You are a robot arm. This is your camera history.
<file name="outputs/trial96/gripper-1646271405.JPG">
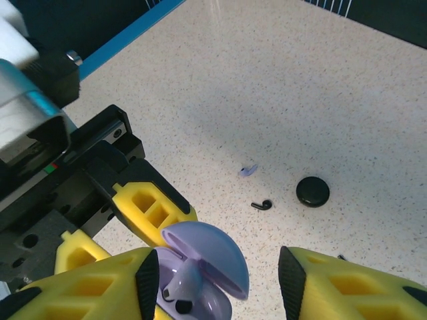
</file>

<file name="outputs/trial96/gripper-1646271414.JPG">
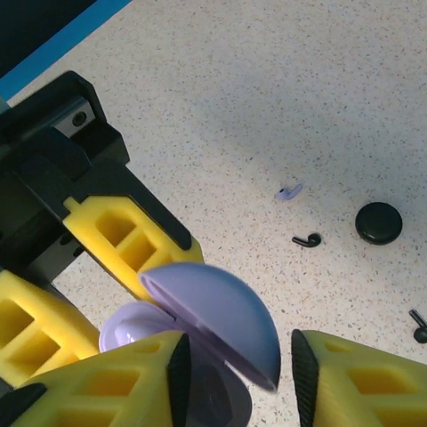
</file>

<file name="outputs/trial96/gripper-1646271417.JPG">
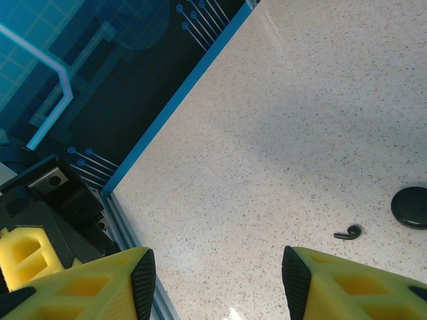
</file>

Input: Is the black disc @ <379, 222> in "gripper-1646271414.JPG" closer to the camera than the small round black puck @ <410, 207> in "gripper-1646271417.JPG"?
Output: nope
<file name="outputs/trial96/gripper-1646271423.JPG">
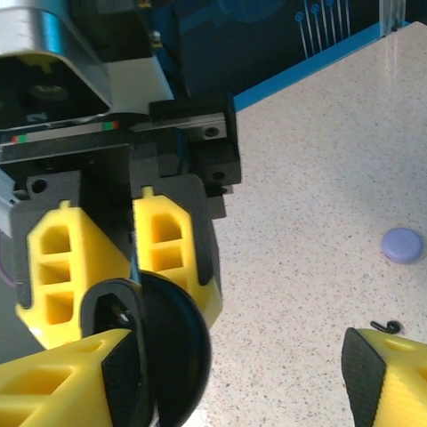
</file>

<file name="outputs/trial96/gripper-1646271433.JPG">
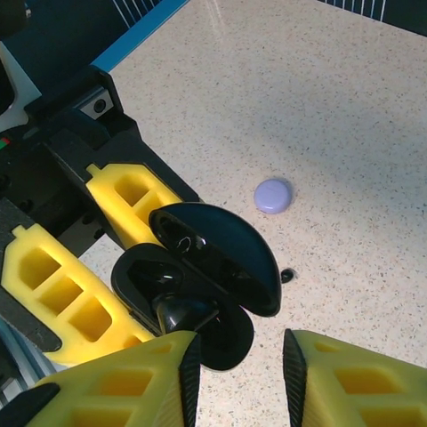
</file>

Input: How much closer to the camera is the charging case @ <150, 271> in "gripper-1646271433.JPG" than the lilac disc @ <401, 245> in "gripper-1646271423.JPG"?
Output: 33.3 centimeters
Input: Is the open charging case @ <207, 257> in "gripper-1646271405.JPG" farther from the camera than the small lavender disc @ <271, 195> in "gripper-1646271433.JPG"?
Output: nope
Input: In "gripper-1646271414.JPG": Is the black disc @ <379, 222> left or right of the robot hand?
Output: right
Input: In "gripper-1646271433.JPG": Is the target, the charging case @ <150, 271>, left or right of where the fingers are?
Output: left
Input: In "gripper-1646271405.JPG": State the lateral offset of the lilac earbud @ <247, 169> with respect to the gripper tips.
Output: right 5.4 centimeters
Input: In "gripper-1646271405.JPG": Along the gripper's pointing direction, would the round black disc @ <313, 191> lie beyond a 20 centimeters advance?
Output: yep
